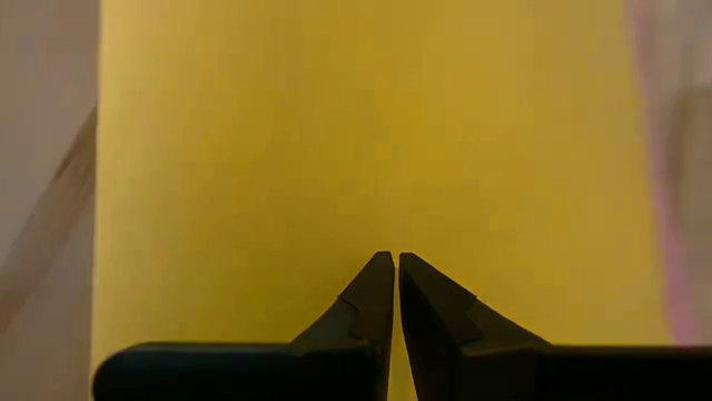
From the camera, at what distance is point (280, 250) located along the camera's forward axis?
4.25 inches

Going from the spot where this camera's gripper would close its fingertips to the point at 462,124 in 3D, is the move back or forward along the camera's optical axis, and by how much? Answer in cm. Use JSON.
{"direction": "forward", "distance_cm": 2.7}

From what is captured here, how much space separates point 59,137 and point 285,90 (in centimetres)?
5.8

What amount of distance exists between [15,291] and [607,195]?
21.6 cm

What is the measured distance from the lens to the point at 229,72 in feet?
0.34

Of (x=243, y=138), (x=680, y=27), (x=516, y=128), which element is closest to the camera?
(x=243, y=138)

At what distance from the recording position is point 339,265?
11.4 centimetres

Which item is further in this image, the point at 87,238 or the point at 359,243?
the point at 359,243

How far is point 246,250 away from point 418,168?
64mm

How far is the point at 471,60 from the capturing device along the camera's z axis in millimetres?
141

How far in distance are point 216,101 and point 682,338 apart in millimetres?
245

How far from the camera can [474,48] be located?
0.466 feet

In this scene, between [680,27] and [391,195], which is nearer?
[391,195]

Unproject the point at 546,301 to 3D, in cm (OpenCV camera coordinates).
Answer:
(7.8, 4.0, 14.8)

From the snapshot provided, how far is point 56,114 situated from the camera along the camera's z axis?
83 mm

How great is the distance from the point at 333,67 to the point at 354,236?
0.182 ft

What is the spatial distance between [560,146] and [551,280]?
0.06 m

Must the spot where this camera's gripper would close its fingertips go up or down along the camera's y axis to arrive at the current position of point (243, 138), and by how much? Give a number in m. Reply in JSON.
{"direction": "up", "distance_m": 0.038}

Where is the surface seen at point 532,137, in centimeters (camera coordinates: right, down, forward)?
(7.4, -2.8, 15.2)

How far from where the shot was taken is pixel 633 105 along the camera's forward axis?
0.18 m

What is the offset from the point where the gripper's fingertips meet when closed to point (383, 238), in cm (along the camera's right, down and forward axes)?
(-0.2, -0.7, 1.0)

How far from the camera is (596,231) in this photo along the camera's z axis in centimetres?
16.5

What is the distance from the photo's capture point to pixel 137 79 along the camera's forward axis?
0.09 m

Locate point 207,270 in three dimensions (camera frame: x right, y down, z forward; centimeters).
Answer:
(-4.3, 1.9, 10.1)

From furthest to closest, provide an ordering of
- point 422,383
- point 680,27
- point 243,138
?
1. point 680,27
2. point 243,138
3. point 422,383

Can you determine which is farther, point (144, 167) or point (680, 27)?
point (680, 27)

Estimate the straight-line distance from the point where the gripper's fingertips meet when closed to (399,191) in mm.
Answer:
28
